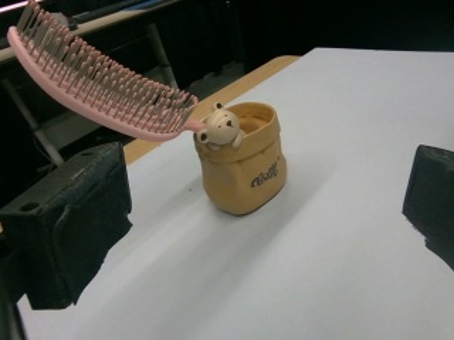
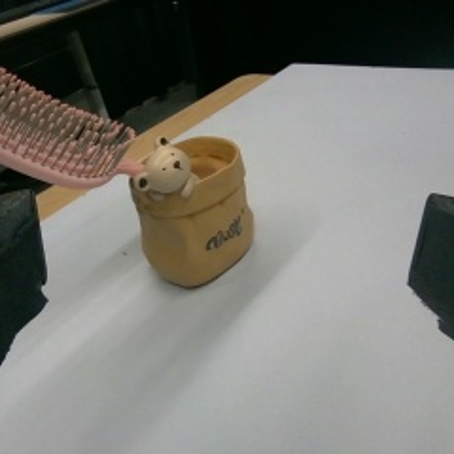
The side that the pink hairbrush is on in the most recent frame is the left.
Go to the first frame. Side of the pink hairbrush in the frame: left.
